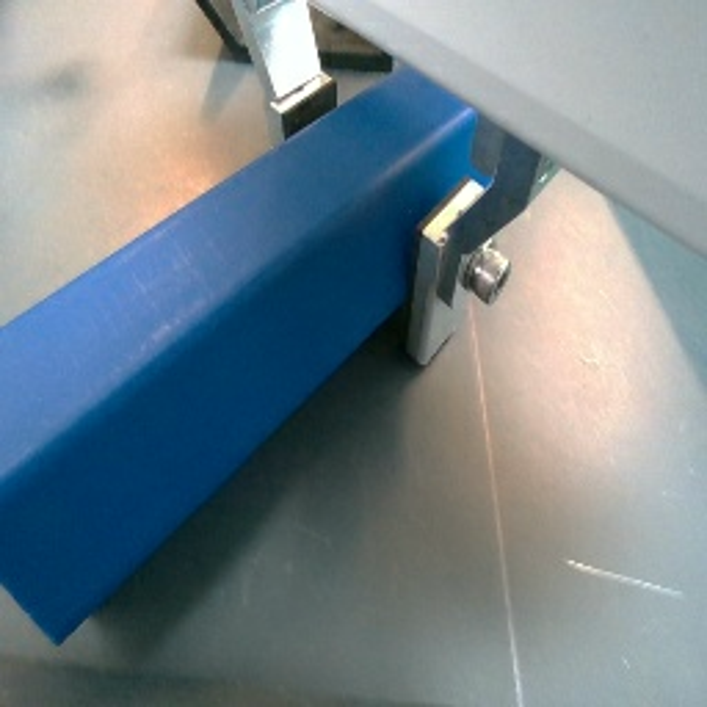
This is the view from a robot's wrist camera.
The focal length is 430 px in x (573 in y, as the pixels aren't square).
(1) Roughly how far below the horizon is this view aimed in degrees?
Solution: 54°.
